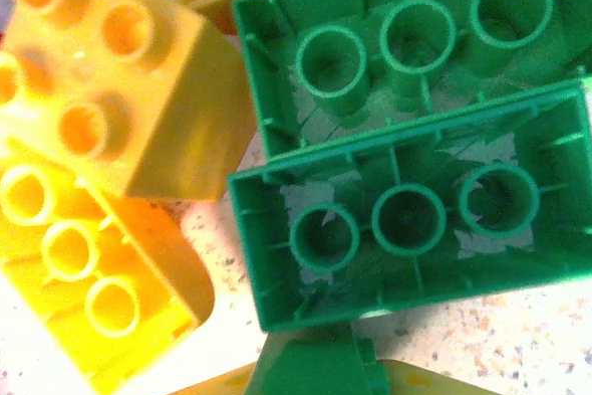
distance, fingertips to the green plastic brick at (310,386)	1.4 inches
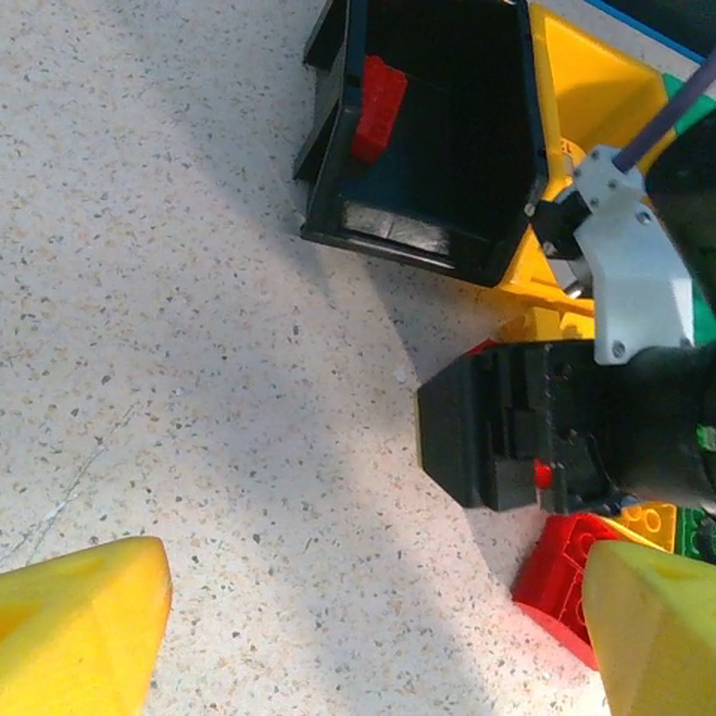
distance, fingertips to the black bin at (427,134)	13.9 inches
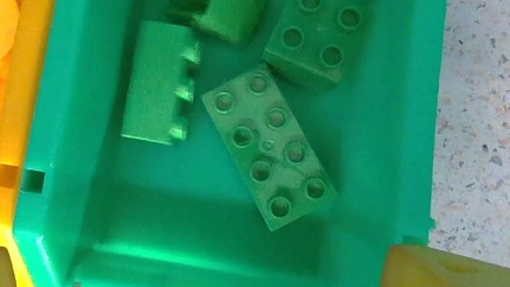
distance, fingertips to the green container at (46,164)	2.6 inches
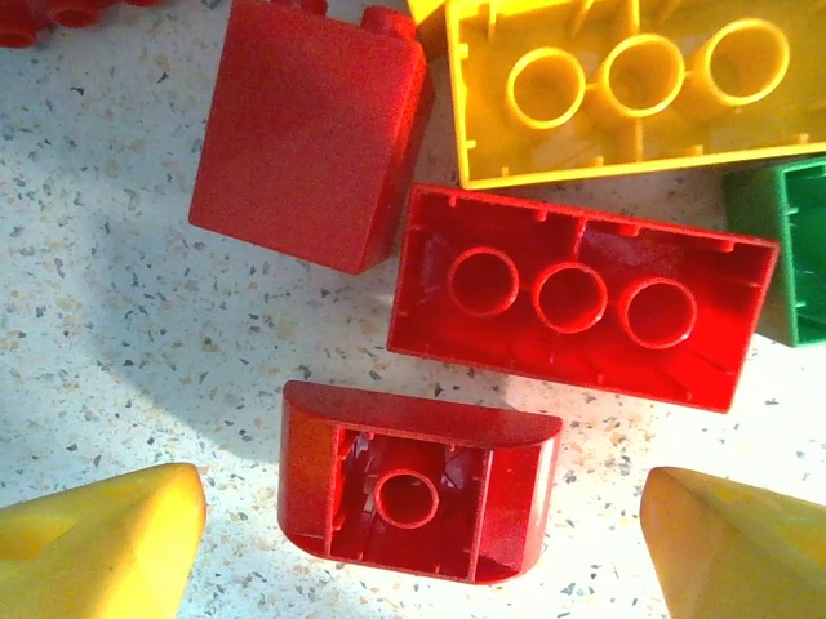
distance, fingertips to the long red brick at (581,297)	1.9 inches
